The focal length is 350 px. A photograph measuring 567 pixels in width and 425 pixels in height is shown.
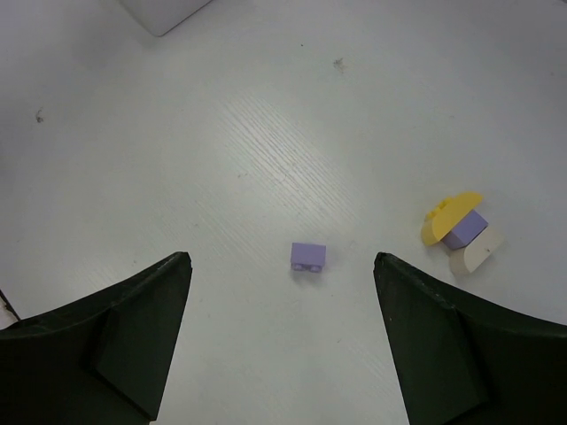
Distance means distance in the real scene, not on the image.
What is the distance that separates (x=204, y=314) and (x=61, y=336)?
0.938 ft

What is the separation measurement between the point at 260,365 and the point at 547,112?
1.331 feet

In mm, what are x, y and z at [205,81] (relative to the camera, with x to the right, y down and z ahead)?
(-87, -152, 406)

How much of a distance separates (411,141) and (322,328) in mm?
217

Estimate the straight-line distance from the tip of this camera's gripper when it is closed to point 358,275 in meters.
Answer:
0.213

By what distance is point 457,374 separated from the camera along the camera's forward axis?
0.252 feet

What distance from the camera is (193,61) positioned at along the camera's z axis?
41.4 centimetres

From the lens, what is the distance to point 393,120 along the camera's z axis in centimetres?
38.3

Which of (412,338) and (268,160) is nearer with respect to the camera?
(412,338)

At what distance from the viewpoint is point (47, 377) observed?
0.062 m

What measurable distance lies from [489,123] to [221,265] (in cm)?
32.5

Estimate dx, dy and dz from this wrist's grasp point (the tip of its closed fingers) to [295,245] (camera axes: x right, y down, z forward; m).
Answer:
(0.014, 0.011, 0.174)

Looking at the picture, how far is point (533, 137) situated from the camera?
0.372m

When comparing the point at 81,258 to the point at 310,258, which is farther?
the point at 81,258

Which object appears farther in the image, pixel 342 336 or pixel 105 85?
pixel 105 85

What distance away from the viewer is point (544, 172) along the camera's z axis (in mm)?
361

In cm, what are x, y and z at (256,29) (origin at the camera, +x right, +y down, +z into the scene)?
(-2.9, -22.1, 42.2)

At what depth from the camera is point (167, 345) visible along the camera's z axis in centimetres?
12.3

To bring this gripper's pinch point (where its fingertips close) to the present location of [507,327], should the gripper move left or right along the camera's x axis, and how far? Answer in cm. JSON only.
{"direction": "right", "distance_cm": 4.5}

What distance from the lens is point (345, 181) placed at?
14.48 inches

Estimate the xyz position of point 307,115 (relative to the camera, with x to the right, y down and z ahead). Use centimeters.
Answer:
(3.1, -10.6, 38.9)

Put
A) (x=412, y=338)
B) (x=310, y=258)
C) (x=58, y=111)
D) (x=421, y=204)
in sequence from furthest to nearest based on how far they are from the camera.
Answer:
(x=58, y=111), (x=421, y=204), (x=310, y=258), (x=412, y=338)

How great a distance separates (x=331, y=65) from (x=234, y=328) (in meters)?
0.308

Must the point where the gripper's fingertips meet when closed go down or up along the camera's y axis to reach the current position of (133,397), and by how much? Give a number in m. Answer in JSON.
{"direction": "down", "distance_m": 0.031}

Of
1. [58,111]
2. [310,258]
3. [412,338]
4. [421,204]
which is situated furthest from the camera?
[58,111]

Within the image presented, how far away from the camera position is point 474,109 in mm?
383

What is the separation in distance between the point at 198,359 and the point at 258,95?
28.6 cm
